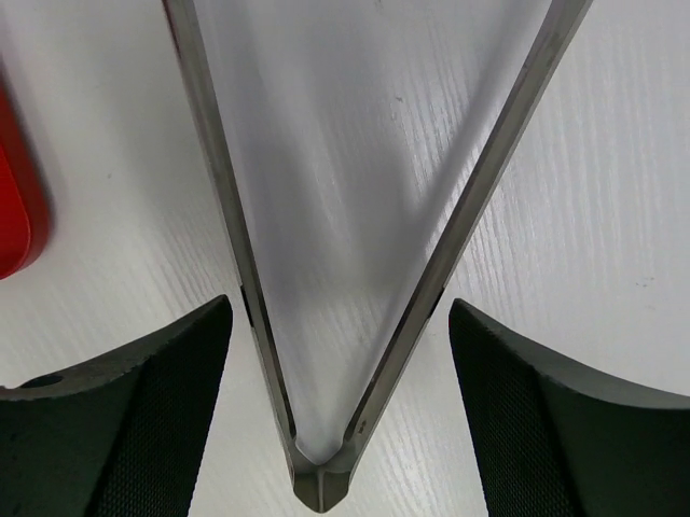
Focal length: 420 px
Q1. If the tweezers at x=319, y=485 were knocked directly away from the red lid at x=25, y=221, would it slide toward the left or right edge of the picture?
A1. Right.

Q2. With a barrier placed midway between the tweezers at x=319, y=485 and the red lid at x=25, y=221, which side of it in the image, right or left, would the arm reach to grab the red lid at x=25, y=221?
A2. Left.

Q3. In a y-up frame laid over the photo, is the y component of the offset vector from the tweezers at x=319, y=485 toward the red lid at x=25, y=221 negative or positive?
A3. Positive.

